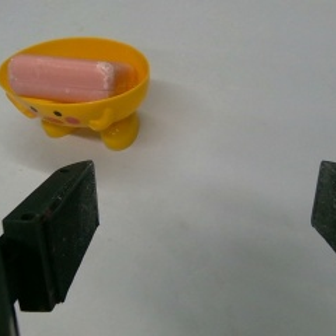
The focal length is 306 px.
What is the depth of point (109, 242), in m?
0.20
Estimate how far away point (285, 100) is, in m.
0.25
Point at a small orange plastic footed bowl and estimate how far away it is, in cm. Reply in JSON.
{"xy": [121, 133], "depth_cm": 23.6}
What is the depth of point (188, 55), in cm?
30.0
